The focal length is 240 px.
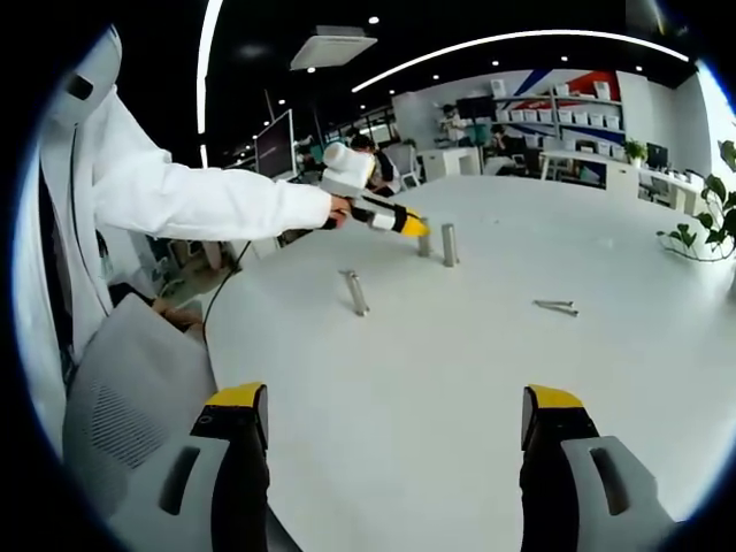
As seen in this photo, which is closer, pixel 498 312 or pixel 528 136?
pixel 498 312

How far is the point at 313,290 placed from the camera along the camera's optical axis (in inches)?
16.04

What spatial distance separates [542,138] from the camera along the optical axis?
340.7cm

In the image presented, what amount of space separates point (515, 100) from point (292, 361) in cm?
563.7

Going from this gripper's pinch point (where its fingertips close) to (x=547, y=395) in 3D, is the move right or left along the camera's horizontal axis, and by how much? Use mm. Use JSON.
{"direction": "right", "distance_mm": 70}

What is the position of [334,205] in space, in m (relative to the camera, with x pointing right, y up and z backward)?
(-0.070, 0.112, -0.340)

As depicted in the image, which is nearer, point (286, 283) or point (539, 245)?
point (539, 245)

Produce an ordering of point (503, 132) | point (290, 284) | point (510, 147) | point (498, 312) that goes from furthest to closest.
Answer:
point (503, 132) → point (510, 147) → point (290, 284) → point (498, 312)

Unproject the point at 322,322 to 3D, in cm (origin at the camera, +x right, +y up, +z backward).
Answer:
(-8.0, -5.4, -32.3)

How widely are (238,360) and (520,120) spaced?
5.561 metres

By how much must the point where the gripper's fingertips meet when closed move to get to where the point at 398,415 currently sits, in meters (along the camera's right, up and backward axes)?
(0.010, -0.051, -0.061)

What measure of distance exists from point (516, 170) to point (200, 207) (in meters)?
4.498

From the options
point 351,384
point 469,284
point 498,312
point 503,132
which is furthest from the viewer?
point 503,132

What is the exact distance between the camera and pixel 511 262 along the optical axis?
34.5 cm

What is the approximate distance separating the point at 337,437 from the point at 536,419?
0.164 meters

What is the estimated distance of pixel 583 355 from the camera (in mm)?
173

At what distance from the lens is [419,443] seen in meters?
0.160

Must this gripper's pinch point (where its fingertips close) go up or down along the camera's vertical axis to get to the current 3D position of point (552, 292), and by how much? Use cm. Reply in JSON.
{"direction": "up", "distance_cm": 4.9}

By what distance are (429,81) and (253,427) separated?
6350 millimetres

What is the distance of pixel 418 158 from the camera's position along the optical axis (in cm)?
332.6

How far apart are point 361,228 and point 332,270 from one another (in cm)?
22.0

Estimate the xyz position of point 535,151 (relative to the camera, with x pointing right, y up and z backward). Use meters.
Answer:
(2.737, 2.352, -3.307)

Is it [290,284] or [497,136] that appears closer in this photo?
[290,284]

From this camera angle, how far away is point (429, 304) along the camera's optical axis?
30.8 cm

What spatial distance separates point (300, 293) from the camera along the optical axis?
1.330ft

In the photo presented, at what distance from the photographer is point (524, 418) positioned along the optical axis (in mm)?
85

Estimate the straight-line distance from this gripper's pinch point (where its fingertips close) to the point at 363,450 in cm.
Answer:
8.3
